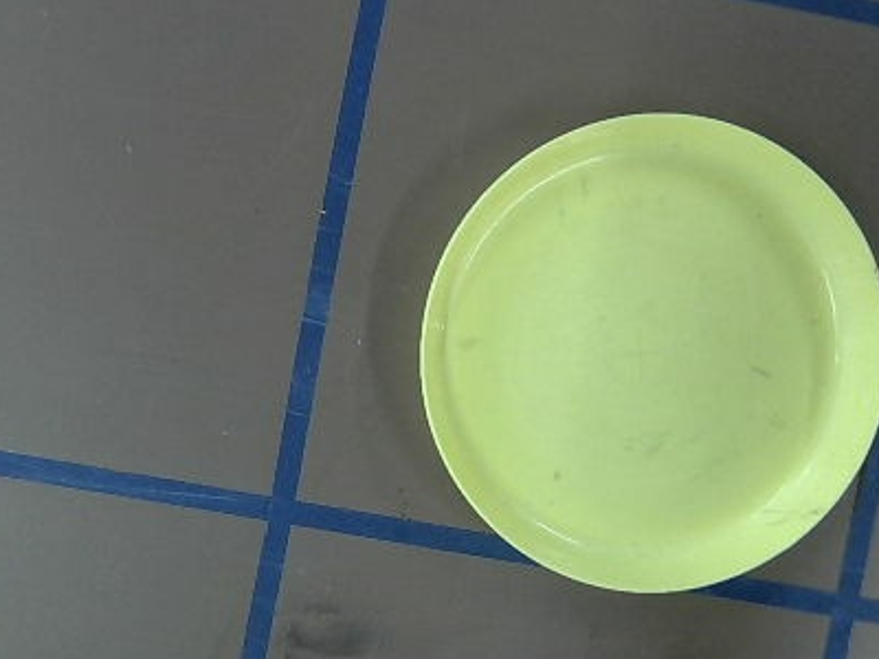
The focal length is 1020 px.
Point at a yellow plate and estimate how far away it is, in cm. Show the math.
Position in the image: (658, 350)
Edges: (655, 115), (655, 592)
Size in the image = 592 − 115 = 477 px
Physical size ≈ 18.5 cm
Distance = focal length × physical size ÷ size in the image = 1020 × 18.5 ÷ 477 = 39.6 cm
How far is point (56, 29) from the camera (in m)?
0.389
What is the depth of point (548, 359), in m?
0.402
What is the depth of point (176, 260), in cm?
39.7
